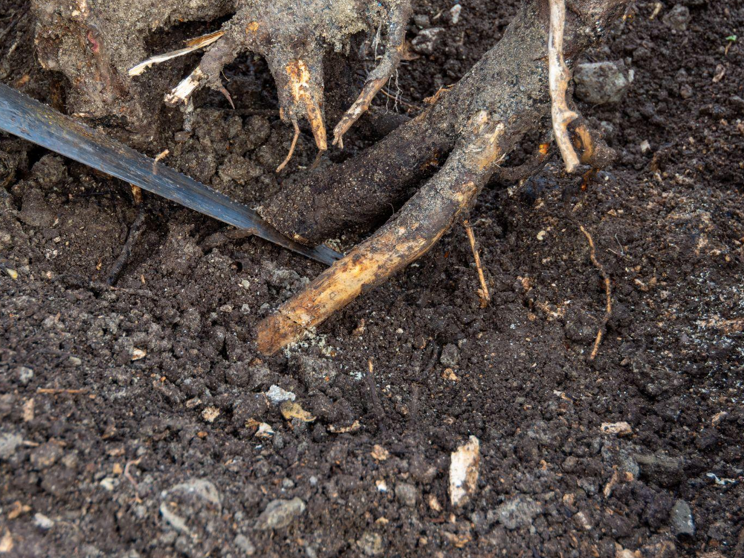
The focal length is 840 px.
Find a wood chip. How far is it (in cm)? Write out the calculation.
Location: (464, 472)
Edges: (457, 507), (472, 436)
Span in the image = √((472 − 457)² + (507 − 436)²) = 73 px
True span ≈ 4.5 cm
Depth = focal length × true span ÷ span in the image = 840 × 4.5 ÷ 73 = 51.8 cm
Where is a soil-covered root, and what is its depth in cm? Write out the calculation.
Location: (393, 237)
Edges: (264, 352), (504, 131)
Span in the image = √((504 − 264)² + (352 − 131)²) = 326 px
True span ≈ 23.5 cm
Depth = focal length × true span ÷ span in the image = 840 × 23.5 ÷ 326 = 60.6 cm
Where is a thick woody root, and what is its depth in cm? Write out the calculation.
Location: (423, 137)
Edges: (285, 231), (587, 31)
Span in the image = √((587 − 285)² + (231 − 31)²) = 362 px
True span ≈ 27.4 cm
Depth = focal length × true span ÷ span in the image = 840 × 27.4 ÷ 362 = 63.6 cm
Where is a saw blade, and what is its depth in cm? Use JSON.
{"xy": [119, 161], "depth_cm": 64.9}
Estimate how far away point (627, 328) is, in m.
0.628
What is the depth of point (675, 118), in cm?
77.2
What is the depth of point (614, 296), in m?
0.650
